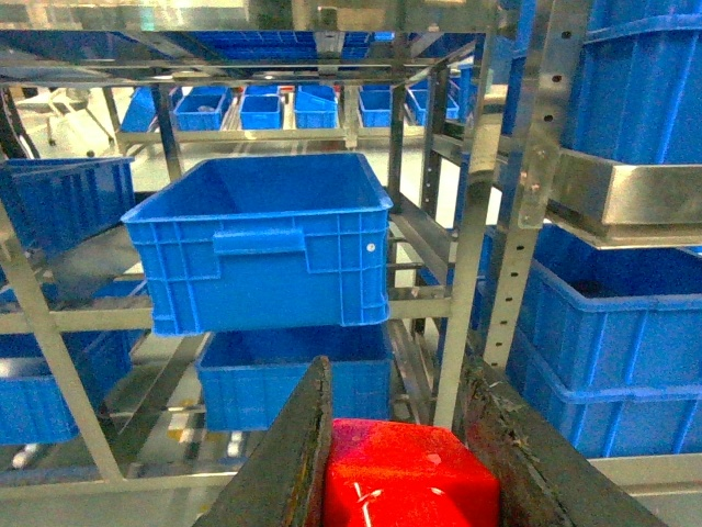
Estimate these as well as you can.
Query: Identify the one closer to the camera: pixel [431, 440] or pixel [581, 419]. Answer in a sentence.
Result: In the comparison between pixel [431, 440] and pixel [581, 419], the closer to the camera is pixel [431, 440].
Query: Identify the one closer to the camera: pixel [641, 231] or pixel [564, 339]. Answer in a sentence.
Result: In the comparison between pixel [641, 231] and pixel [564, 339], the closer to the camera is pixel [641, 231].
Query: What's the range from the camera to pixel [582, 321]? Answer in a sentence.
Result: Measured from the camera, pixel [582, 321] is 687 mm away.
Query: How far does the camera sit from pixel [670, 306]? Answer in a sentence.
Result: From the look of it, pixel [670, 306] is 674 mm from the camera.
